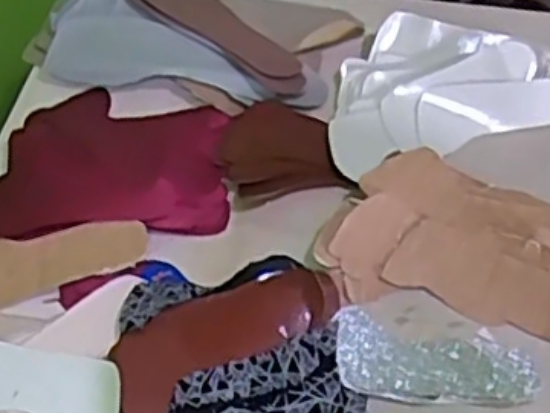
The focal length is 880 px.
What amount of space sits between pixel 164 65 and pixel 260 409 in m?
0.384

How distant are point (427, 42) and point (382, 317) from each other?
300mm

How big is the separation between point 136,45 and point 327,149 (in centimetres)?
23.3

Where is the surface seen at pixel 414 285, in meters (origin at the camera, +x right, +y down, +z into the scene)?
(0.123, 0.069, 0.776)

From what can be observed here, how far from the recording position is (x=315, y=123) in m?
0.869

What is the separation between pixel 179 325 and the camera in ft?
2.347

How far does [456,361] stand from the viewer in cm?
71.8

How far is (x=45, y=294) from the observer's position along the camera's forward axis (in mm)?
780

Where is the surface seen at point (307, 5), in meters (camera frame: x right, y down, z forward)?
(0.035, -0.217, 0.968)

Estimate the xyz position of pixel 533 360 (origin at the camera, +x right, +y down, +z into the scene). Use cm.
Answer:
(21.3, 12.6, 72.3)

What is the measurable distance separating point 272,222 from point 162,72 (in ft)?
0.667

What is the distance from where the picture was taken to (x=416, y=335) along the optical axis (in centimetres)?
75.5

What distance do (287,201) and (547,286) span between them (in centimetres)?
24.4

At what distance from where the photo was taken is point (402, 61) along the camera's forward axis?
898 mm

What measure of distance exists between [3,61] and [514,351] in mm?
830

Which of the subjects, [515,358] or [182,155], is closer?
[515,358]

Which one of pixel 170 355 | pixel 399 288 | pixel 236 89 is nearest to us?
pixel 170 355

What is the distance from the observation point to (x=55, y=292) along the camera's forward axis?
0.779m

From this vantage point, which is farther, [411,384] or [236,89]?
[236,89]

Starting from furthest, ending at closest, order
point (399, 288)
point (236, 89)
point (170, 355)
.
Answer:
point (236, 89), point (399, 288), point (170, 355)

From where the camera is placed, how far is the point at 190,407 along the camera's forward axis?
690mm

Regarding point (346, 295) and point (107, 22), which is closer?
point (346, 295)

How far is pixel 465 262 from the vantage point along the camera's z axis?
773mm
